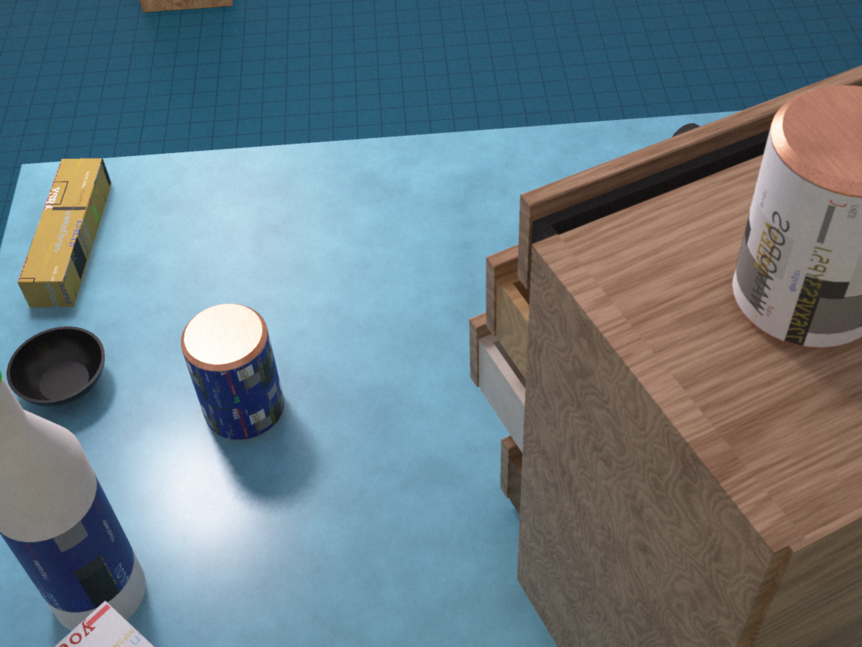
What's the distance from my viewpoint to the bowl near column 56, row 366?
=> 105.8 cm
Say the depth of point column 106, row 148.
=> 219.8 cm
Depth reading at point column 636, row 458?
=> 58.0 cm
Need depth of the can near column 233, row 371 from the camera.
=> 92.1 cm
